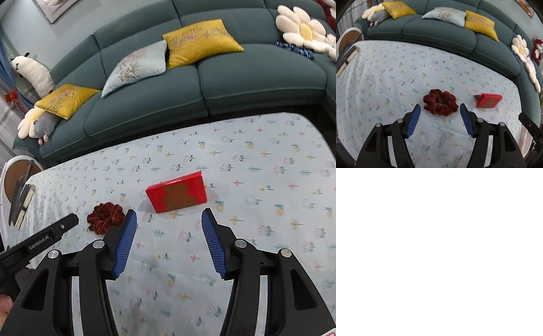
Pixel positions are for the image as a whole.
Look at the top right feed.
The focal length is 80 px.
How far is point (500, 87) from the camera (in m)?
0.286
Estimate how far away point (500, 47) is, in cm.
59.6
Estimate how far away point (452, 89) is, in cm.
24.1
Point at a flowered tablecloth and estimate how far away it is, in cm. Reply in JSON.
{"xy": [387, 77], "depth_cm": 21.9}
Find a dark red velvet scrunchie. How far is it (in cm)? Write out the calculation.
Location: (440, 102)
Endpoints: (438, 115), (443, 91)
Apparent size = sqrt((443 - 438)^2 + (115 - 91)^2) = 25 px
Real size: about 6.1 cm
Distance from the camera = focal length * real size / apparent size = 80 * 6.1 / 25 = 19.5 cm
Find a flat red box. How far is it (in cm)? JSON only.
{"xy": [488, 101], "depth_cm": 20.3}
